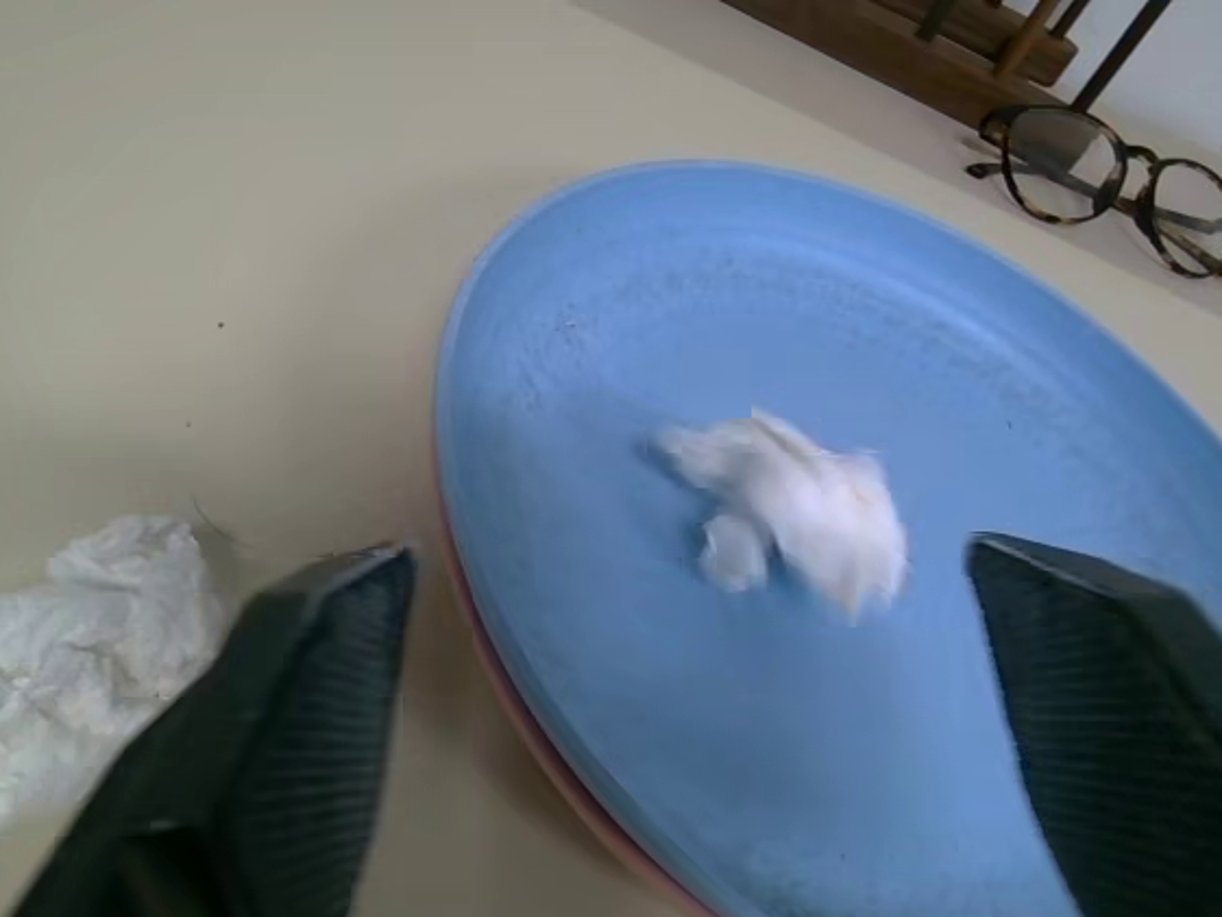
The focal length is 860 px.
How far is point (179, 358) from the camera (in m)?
0.167
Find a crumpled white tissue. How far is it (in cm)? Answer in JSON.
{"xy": [793, 502], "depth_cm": 16.5}
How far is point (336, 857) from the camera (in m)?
0.074
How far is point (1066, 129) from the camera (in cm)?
37.8
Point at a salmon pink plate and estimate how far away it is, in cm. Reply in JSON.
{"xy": [600, 828], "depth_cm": 11.0}
